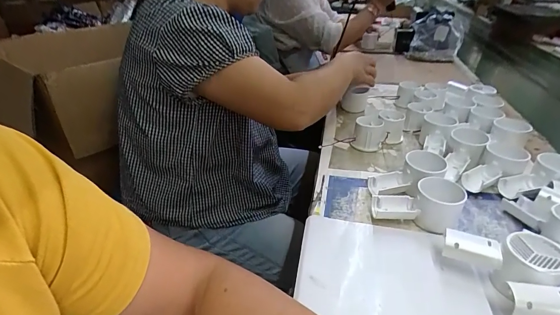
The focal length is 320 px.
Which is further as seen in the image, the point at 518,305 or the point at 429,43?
the point at 429,43

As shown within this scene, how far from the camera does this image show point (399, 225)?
1.457 ft

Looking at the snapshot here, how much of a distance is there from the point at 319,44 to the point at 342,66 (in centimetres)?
59.2

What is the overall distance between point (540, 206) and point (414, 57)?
833 millimetres

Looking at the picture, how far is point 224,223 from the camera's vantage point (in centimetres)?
66.5

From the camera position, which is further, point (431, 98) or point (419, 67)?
point (419, 67)

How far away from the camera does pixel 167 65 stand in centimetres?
51.7

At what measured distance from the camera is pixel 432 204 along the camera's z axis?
432mm

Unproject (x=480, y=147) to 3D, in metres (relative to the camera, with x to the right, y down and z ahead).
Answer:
(0.327, -0.016, 0.528)

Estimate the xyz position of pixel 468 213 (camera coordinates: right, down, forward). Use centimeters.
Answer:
(27.3, 8.2, 46.8)

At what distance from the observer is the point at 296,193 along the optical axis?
93.1cm

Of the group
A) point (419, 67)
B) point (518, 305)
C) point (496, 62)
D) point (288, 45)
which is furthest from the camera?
point (496, 62)

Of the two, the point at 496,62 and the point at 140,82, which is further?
the point at 496,62

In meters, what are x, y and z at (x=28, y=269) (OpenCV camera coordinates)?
(-0.141, 0.063, 0.181)

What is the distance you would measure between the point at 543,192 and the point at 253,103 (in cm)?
42.6

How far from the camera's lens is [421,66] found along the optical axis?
3.506 feet

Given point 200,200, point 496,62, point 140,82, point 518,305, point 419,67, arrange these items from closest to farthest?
point 518,305 < point 140,82 < point 200,200 < point 419,67 < point 496,62

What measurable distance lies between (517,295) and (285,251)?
1.403 ft

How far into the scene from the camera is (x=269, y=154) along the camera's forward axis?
757 millimetres

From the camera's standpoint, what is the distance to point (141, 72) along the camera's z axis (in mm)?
547

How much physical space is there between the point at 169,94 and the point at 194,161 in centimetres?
14.4

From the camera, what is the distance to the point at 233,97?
0.521 meters

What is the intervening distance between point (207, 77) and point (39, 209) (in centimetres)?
35.6
